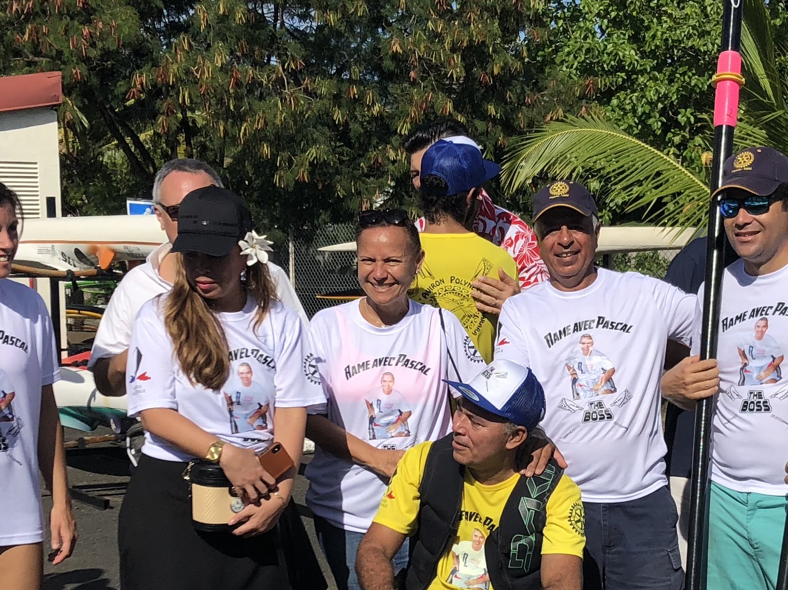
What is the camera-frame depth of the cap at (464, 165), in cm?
495.0
